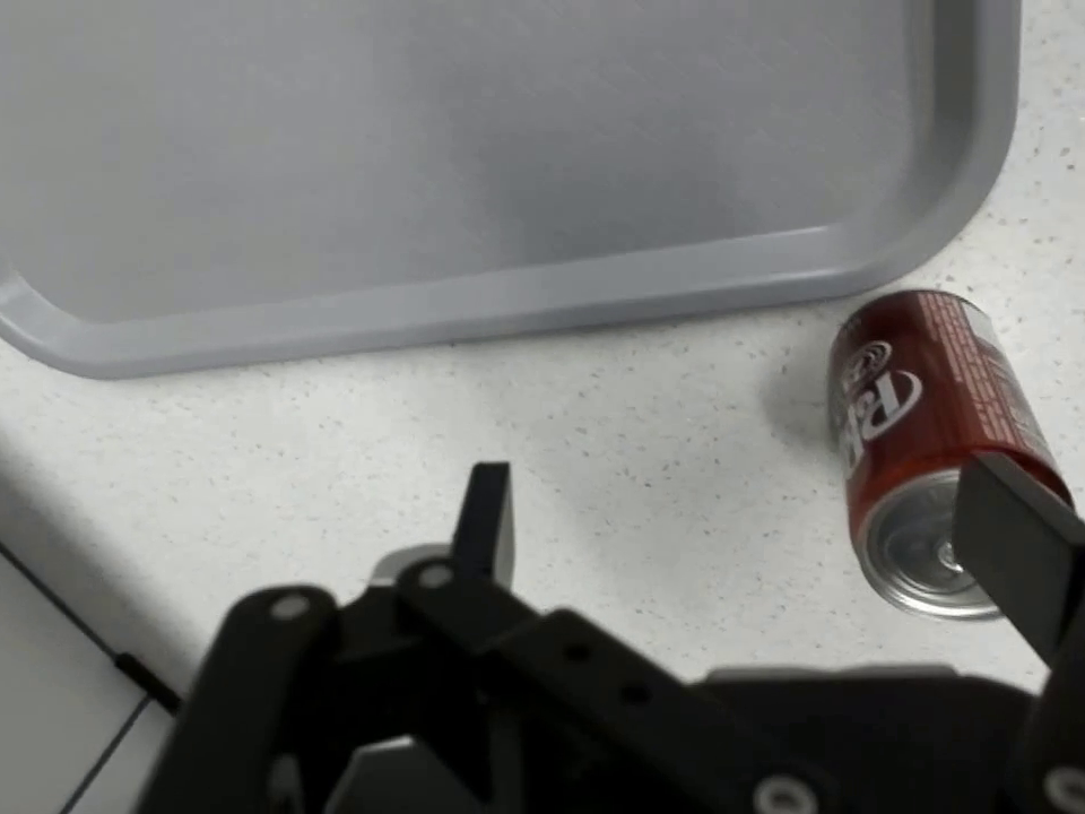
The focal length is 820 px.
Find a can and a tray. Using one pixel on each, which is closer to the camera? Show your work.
Can: pixel (926, 397), depth ≈ 23.3 cm
Tray: pixel (213, 182), depth ≈ 31.7 cm
Compare the depths: 23.3 < 31.7
Answer: can
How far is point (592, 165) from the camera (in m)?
0.284
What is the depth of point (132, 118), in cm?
30.8
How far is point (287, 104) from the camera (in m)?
0.294
